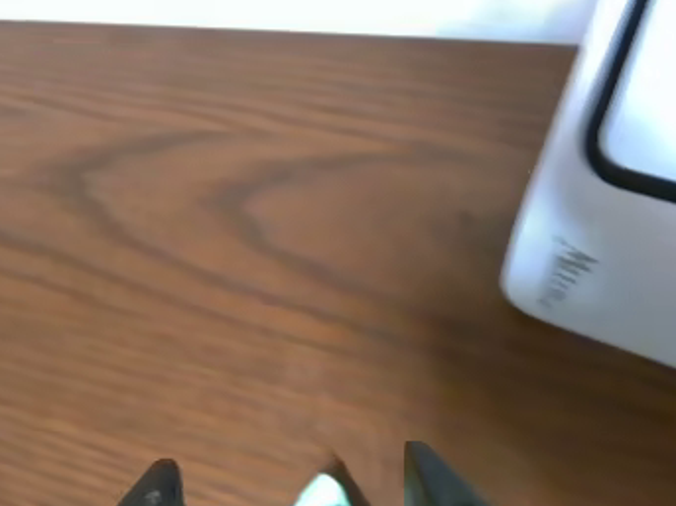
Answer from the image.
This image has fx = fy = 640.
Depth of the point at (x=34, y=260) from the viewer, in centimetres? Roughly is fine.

28 cm.

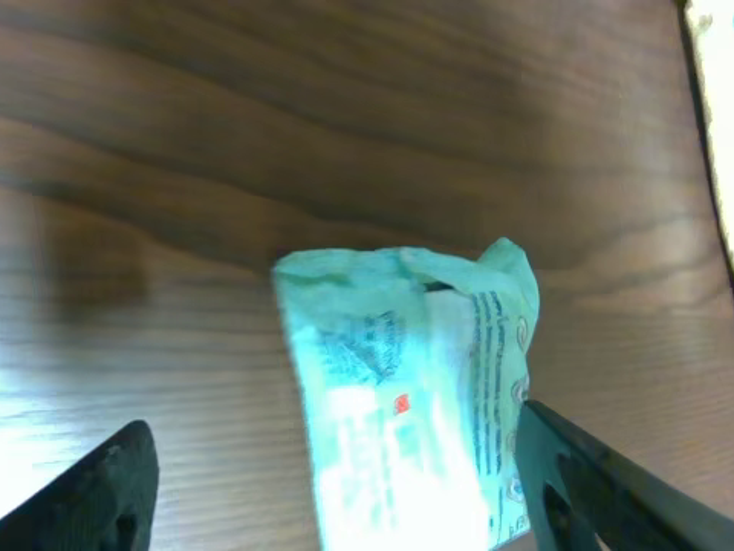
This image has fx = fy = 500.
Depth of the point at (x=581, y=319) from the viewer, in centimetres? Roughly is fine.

22 cm.

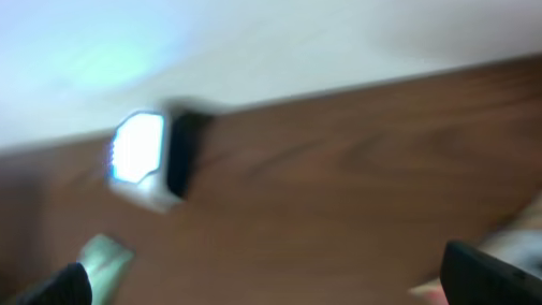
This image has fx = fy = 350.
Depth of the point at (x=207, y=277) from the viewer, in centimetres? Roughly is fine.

43 cm.

